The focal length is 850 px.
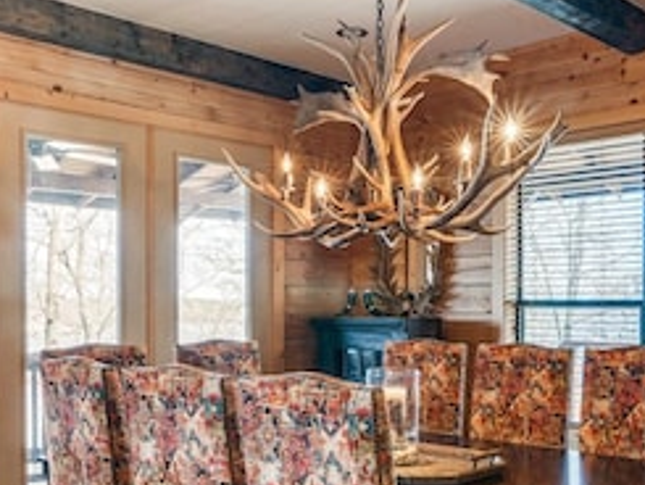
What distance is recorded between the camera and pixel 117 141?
4.74 metres

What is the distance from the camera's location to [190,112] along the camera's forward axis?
5057mm

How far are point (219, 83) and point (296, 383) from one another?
11.5 feet

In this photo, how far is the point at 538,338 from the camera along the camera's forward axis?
482 centimetres

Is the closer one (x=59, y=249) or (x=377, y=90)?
(x=377, y=90)

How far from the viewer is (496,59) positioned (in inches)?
126

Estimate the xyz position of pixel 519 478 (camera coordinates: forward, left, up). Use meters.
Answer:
(2.65, -0.64, -0.76)

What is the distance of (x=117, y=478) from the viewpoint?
257cm

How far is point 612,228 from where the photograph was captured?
14.9 feet

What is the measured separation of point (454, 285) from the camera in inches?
207

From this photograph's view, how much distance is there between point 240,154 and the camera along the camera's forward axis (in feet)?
17.1

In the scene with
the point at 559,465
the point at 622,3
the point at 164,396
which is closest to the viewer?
the point at 164,396

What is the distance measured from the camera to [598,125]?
179 inches

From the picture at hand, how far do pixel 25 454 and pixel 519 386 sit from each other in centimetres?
250

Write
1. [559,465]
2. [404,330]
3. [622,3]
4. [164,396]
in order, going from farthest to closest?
[404,330]
[622,3]
[559,465]
[164,396]

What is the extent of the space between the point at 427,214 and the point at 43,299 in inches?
94.8

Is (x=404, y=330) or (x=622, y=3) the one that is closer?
(x=622, y=3)

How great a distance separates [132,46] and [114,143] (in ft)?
1.75

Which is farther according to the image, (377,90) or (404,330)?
(404,330)

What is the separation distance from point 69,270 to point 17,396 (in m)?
0.68

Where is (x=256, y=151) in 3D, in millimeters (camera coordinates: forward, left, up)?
(5311, 382, 539)

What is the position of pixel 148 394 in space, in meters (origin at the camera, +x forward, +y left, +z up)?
(2.37, 0.47, -0.42)

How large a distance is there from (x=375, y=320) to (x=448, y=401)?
1451 mm
